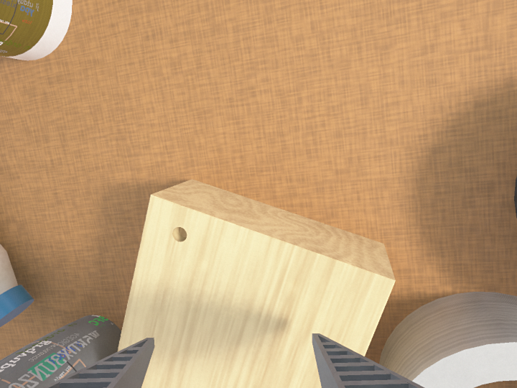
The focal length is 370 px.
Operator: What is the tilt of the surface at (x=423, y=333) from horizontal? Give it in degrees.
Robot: 90 deg
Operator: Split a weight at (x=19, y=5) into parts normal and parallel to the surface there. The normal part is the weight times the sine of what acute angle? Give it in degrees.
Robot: 0 deg
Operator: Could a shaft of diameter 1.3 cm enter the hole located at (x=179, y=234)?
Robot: no
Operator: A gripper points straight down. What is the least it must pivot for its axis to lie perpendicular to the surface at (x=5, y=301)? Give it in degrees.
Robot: 59 deg
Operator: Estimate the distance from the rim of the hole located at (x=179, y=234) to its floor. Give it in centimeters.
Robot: 0.7 cm
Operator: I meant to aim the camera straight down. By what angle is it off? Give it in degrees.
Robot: 17 deg
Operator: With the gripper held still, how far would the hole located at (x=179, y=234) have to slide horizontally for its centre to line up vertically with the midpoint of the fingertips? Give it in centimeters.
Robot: 5.0 cm
